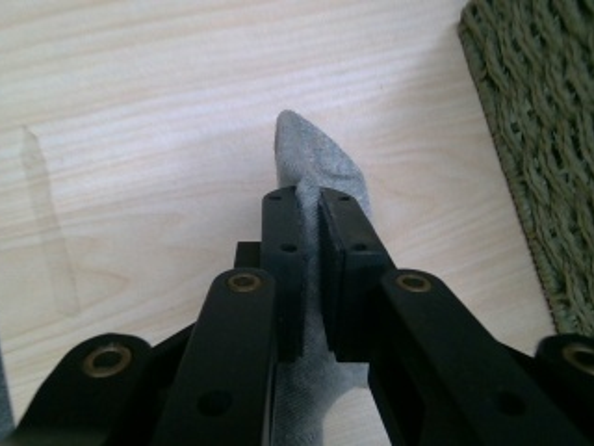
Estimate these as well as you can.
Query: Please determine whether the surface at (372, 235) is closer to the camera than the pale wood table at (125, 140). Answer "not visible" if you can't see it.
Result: Yes.
